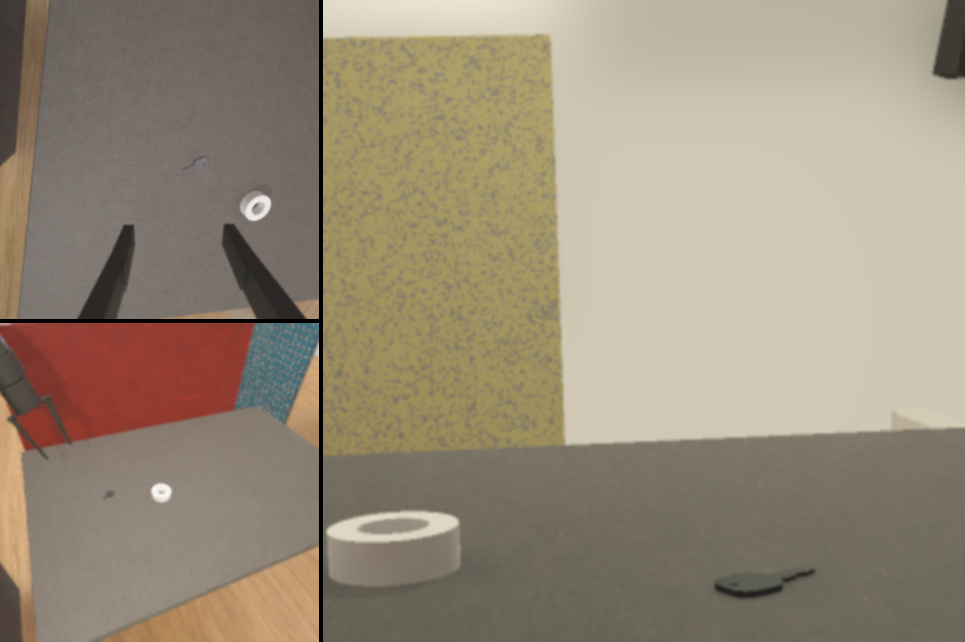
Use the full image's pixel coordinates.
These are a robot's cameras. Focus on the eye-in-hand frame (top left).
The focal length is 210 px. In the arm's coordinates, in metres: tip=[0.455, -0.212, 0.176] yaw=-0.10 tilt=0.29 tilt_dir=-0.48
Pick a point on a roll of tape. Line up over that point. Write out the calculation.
Roll of tape: at (259, 208)
Where the gripper would land: (136, 148)
Gap right in the picture ≈ 0.246 m
Gap up in the picture ≈ -0.148 m
Picture right, in the arm's axes = (cos(yaw), sin(yaw)) = (cos(-0.10), sin(-0.10)) = (0.995, -0.100)
Picture up, in the arm's axes = (-sin(yaw), cos(yaw)) = (0.100, 0.995)
Move = gap right × picture right + gap up × picture up = 0.246 × (0.995, -0.100) + (-0.148) × (0.100, 0.995) = (0.230, -0.172) m
New position = tip + move = (0.455, -0.212) + (0.230, -0.172) = (0.685, -0.384) m
Distance to move = √(0.230² + (-0.172)²) = 0.287 m
Lined up before moving (within 0.02 m)? 0.287 ≥ 0.02, so no
